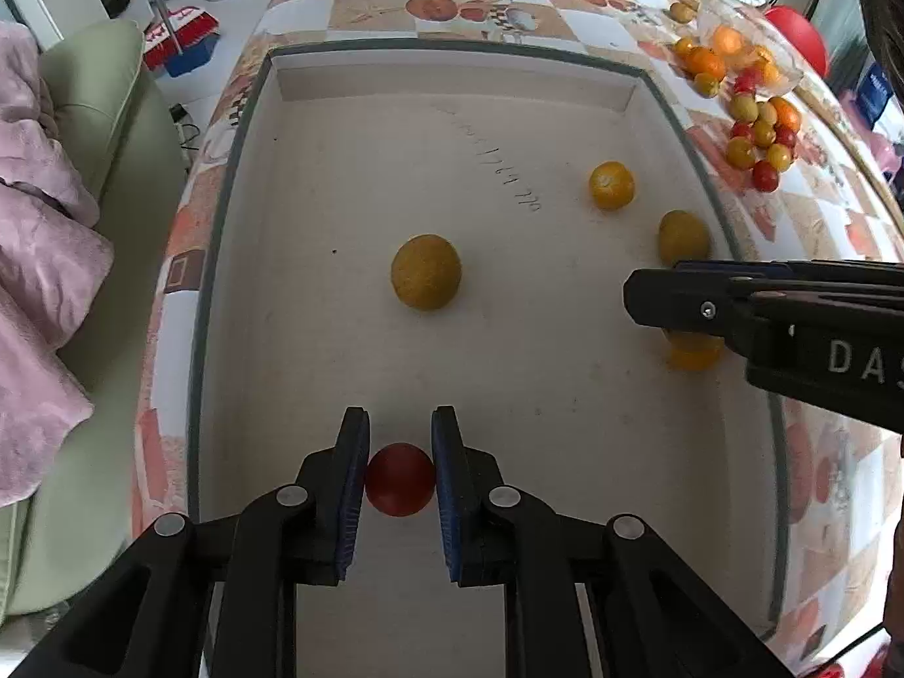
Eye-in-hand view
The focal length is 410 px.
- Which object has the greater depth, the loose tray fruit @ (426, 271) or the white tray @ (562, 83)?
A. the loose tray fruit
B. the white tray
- B
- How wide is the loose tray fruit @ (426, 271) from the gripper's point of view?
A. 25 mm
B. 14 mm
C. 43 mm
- A
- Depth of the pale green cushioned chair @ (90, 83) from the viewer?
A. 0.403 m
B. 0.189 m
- A
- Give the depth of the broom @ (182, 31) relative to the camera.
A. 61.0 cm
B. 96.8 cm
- B
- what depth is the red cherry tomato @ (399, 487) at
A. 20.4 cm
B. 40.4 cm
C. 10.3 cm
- C
